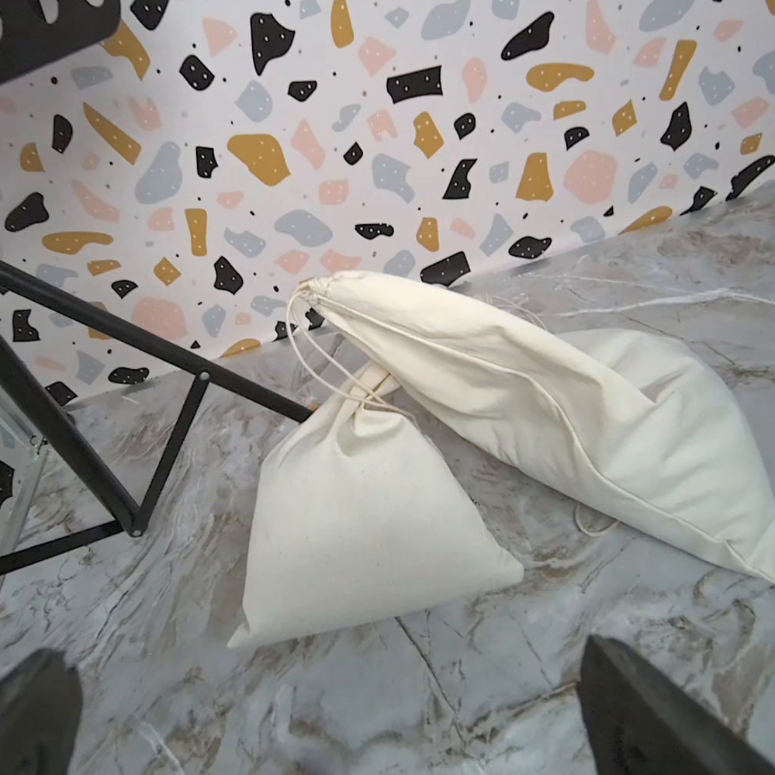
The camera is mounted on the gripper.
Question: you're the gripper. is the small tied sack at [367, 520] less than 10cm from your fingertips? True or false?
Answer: false

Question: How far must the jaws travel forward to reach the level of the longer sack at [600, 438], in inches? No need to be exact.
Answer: It's 7in.

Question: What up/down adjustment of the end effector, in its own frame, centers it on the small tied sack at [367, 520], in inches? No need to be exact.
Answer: Move the gripper 4in down.

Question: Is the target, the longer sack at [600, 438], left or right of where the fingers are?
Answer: Right, I think.

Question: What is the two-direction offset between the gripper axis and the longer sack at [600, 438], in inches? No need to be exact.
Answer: It's 6in right and 3in down.

